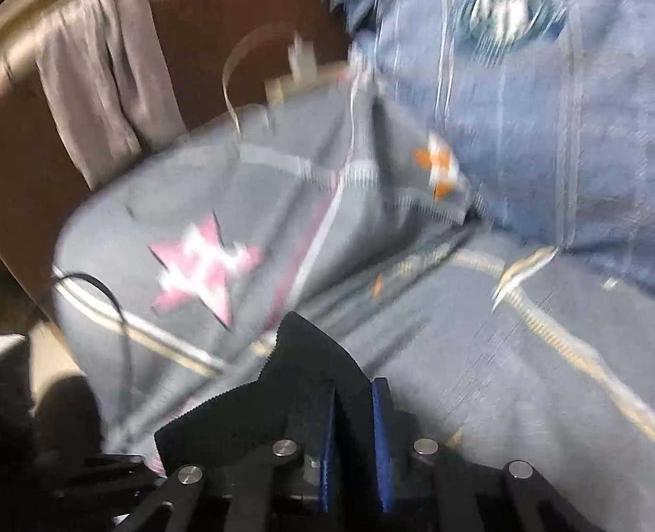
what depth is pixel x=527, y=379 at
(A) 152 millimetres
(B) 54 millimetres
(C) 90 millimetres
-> A
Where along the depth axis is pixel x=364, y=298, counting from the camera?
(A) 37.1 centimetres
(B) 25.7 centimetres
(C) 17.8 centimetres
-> B
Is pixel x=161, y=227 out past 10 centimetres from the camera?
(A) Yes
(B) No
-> A
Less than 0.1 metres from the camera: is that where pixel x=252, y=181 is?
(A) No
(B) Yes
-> A
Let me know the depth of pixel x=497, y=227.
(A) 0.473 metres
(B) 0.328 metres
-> B
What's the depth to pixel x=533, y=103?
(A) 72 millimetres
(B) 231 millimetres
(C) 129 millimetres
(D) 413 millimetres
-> B
